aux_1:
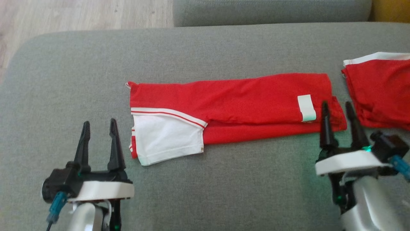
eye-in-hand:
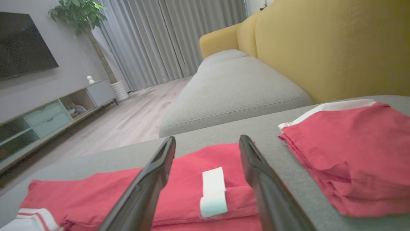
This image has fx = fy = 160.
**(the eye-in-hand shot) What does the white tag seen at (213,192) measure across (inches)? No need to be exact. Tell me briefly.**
I'd put it at 1 in.

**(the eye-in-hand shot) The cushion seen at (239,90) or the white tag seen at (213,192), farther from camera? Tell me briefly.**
the cushion

